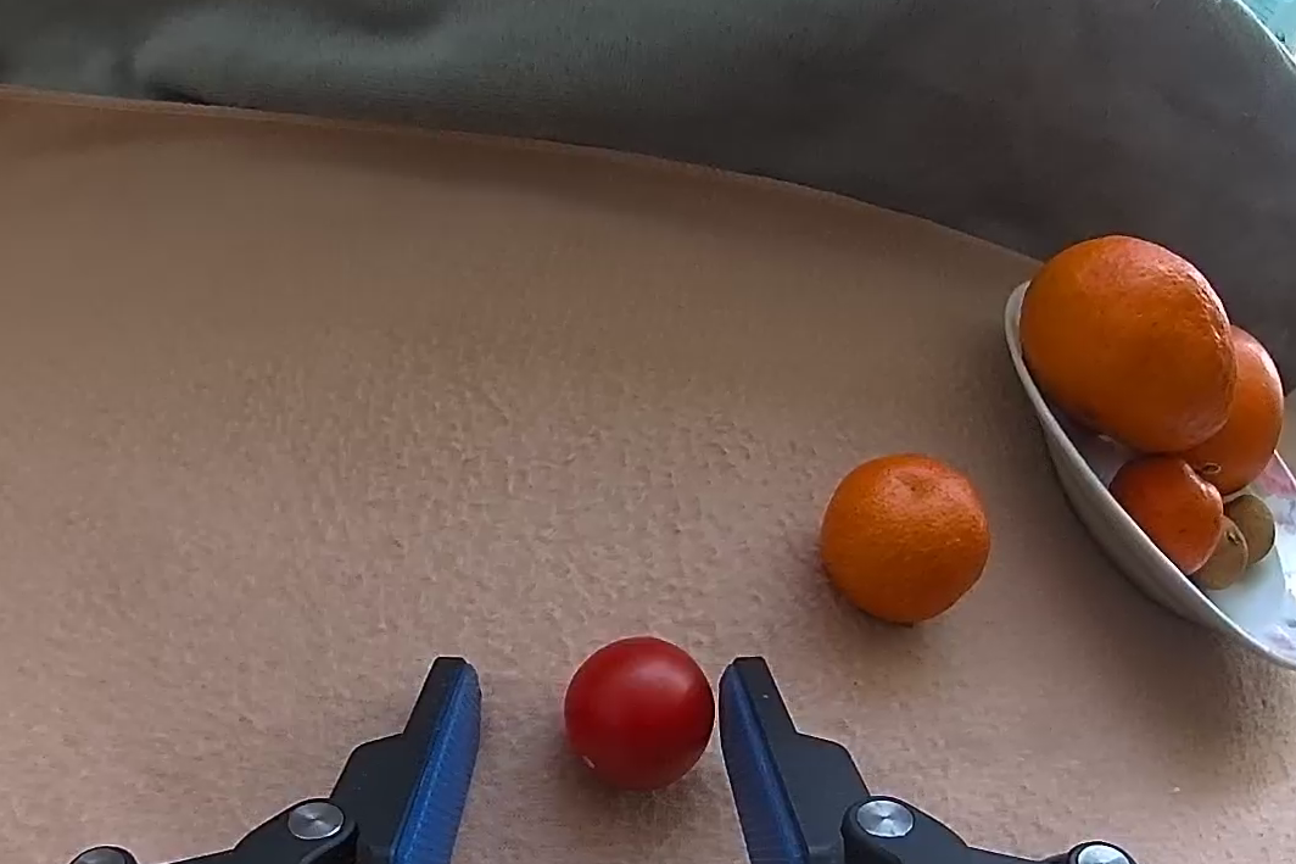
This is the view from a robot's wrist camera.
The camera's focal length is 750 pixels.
### Can you tell whether the tomato is broader than 10 millimeters? (Y/N)
Y

### Taking depth into account, what's the distance between the tomato located at (638,712) and the blanket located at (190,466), in millimeters?
101 millimeters or so.

